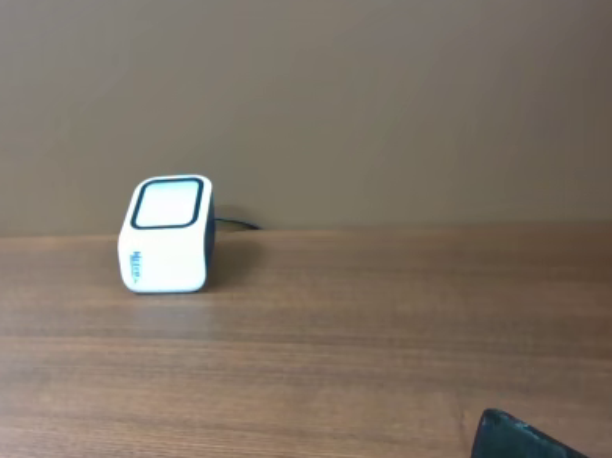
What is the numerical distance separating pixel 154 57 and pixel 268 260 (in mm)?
264

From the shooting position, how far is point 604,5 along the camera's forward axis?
53.5cm

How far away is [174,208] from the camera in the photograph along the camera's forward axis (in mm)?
522

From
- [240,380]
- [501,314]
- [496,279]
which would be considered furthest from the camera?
[496,279]

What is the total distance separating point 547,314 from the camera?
46.0 cm

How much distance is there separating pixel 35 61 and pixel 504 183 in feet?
1.840

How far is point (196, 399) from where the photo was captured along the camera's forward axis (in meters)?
0.364

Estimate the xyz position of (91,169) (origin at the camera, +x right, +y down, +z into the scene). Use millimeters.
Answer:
(-273, -76, 618)

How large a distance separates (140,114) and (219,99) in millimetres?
100

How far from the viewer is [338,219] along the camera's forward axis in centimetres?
63.7

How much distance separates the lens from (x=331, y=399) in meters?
0.365

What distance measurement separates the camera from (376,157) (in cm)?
60.3

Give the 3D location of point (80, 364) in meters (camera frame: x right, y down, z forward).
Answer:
(-0.189, 0.115, 0.401)

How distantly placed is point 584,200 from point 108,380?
541 mm

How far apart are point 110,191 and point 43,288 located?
16.1 cm

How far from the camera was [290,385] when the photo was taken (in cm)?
37.9

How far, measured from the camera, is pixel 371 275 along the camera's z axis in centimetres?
52.8

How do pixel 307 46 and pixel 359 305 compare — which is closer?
pixel 359 305

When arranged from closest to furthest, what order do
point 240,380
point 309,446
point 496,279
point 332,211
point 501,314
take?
point 309,446
point 240,380
point 501,314
point 496,279
point 332,211

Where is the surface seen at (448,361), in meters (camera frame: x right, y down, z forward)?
(0.107, 0.102, 0.403)

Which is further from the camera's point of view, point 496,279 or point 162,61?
point 162,61

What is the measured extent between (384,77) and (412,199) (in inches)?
5.72

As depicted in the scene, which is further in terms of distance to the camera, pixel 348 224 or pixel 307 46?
pixel 348 224
